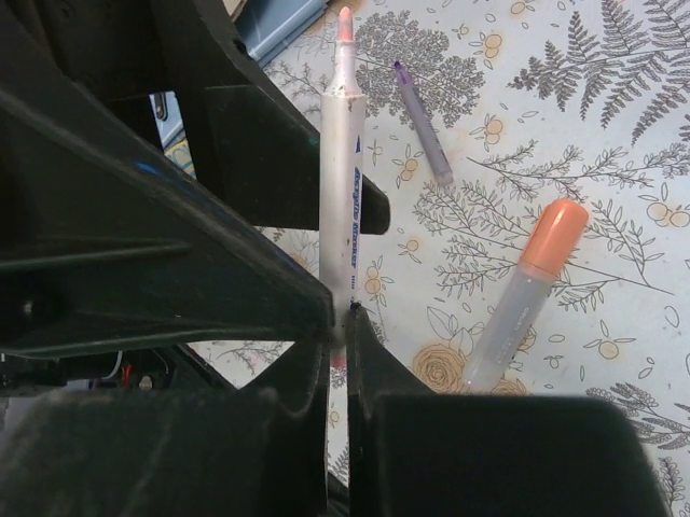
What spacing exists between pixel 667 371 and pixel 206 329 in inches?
8.90

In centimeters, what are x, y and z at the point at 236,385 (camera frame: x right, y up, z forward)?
(-9.7, -10.9, 37.7)

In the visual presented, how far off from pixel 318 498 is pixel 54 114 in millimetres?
85

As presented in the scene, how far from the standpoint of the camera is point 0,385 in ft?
1.194

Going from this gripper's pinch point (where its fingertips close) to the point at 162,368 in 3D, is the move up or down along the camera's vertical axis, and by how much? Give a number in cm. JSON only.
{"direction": "down", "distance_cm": 9.1}

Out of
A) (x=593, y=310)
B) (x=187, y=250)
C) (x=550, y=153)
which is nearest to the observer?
(x=187, y=250)

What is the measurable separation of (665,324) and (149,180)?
24.3cm

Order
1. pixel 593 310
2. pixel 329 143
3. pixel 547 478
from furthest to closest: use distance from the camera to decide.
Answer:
1. pixel 593 310
2. pixel 329 143
3. pixel 547 478

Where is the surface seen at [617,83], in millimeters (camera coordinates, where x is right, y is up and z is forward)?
(153, 101, 236)

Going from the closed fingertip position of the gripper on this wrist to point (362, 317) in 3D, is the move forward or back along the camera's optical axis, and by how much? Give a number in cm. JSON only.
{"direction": "back", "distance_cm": 1.8}

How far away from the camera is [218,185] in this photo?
159 mm

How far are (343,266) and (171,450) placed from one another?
0.340ft

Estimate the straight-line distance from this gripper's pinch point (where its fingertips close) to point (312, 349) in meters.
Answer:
0.048

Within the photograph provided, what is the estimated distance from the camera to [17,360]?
367mm

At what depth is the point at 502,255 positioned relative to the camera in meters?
0.261

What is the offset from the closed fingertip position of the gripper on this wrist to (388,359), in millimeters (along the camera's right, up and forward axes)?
(11, -3, -52)

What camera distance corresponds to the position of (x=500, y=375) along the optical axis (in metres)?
0.247

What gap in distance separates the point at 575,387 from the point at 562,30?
21.2 cm

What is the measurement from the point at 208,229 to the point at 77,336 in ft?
0.152

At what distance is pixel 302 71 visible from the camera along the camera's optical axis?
37.6 cm

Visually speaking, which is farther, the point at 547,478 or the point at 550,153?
the point at 550,153

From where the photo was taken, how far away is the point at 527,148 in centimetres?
25.9

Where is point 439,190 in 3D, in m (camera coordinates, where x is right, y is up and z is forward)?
(0.064, 0.050, 0.289)

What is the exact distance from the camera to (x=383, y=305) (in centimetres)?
30.4

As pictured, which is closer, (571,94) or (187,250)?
(187,250)

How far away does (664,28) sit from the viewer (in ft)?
0.744

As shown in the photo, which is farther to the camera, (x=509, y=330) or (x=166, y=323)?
(x=509, y=330)
